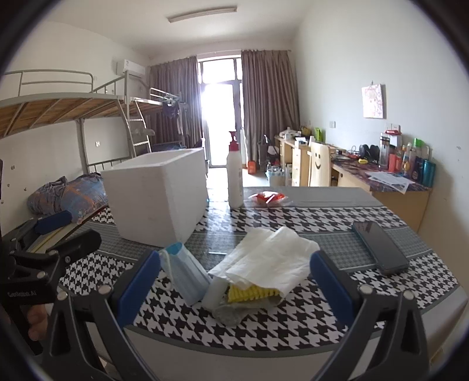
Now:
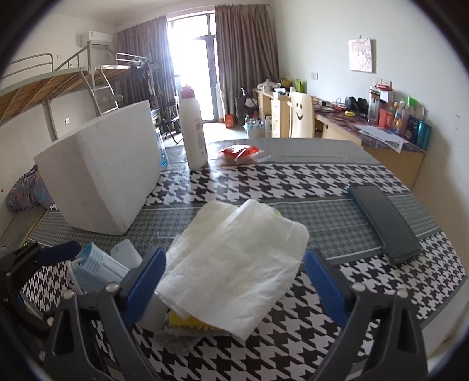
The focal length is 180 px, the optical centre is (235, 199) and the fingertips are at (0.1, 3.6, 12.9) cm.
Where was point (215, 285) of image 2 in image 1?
[266, 269]
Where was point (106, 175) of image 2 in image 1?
[176, 201]
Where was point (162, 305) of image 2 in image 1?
[222, 288]
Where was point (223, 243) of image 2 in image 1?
[269, 248]
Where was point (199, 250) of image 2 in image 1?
[254, 252]
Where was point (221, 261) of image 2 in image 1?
[269, 257]
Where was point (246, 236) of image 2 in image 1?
[283, 246]
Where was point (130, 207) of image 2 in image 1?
[187, 229]
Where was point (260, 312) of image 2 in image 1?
[293, 282]
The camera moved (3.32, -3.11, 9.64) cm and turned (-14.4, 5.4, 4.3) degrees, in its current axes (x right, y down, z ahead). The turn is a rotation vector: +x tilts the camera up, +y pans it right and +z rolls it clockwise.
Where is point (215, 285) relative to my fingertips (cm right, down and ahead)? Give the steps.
Same point in image 1: (266, 269)
Lens distortion: small
With the camera's turn undone = (266, 269) rotated by (14.4, -5.4, -4.3) degrees = (251, 218)
Parallax in y = 218 - 285 = -67 px
Pixels from centre = 218 - 199 = 19 px
Depth = (focal length * move down - pixels from centre * move ahead) / parallax = (180 * (-3.11) - 19 * 9.64) / (-67) = (-559.8 - 183.16) / (-67) = -742.96 / (-67) = 11.1 cm
Right of the camera ~ -1.3 cm
Down from the camera ~ 5.8 cm
Offset = (right, down, depth) - fingertips = (-1.3, 5.8, 11.1) - (0.1, 3.6, 12.9) = (-1.4, 2.2, -1.8) cm
Would the fingertips close on that exact spot? maybe
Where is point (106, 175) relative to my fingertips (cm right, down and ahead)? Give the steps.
Same point in image 1: (176, 201)
Lens distortion: too large to triangulate
Depth ~ 18.4 cm
Right of the camera ~ -16.3 cm
Down from the camera ~ -3.1 cm
Offset = (right, down, depth) - fingertips = (-16.3, -3.1, 18.4) - (0.1, 3.6, 12.9) = (-16.4, -6.7, 5.5) cm
Would the fingertips close on that exact spot? no
